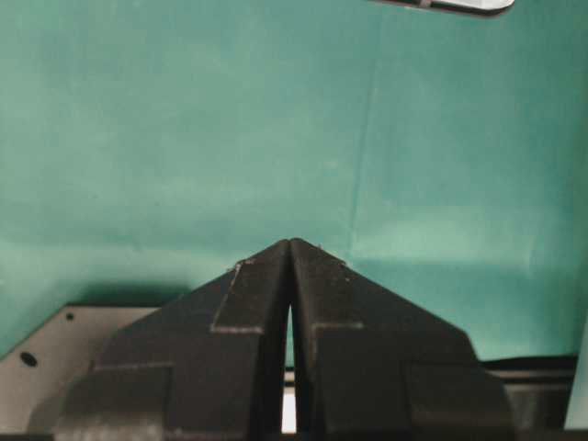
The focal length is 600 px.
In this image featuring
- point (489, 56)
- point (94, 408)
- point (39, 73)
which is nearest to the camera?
point (94, 408)

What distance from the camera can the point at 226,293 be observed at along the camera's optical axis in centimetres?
10.2

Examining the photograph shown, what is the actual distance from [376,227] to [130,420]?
383mm

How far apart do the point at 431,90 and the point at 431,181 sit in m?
0.065

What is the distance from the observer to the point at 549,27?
1.399ft

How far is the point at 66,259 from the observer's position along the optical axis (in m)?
0.401

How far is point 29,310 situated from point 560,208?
400 millimetres

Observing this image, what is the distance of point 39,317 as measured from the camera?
0.407 m

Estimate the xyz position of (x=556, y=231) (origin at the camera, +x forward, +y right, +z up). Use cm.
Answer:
(47.3, 21.0, -0.2)

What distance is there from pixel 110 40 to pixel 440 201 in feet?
0.836

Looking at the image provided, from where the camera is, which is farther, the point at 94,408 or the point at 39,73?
the point at 39,73

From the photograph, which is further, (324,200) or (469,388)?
(324,200)

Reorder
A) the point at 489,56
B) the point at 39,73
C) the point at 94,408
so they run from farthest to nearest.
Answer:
the point at 489,56, the point at 39,73, the point at 94,408

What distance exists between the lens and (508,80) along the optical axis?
16.95 inches

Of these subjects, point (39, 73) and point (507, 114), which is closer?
point (39, 73)

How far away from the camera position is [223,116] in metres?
0.398

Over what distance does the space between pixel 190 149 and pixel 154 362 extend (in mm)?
334

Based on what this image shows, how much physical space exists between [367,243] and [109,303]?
0.187 meters

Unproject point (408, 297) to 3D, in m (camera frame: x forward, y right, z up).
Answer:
(0.461, 0.091, -0.053)

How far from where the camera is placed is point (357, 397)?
0.229 ft

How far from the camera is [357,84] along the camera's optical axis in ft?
1.344

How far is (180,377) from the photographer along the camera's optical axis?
7.3 cm

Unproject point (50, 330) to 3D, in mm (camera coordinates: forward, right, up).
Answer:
(394, -159, -67)
